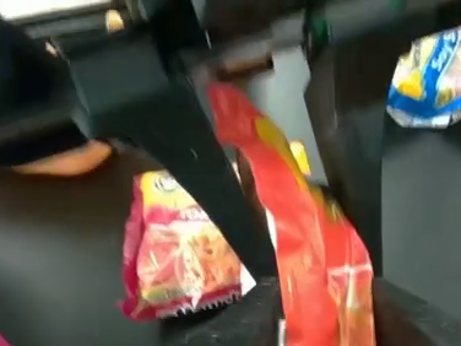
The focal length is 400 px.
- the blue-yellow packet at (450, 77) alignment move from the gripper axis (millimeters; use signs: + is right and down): [122, -58]
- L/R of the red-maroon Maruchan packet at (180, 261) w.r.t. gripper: left
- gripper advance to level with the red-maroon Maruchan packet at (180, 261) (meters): 0.117
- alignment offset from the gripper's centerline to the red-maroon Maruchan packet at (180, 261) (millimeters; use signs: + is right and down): [-75, 46]
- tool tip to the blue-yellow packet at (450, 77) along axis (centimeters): 25.0
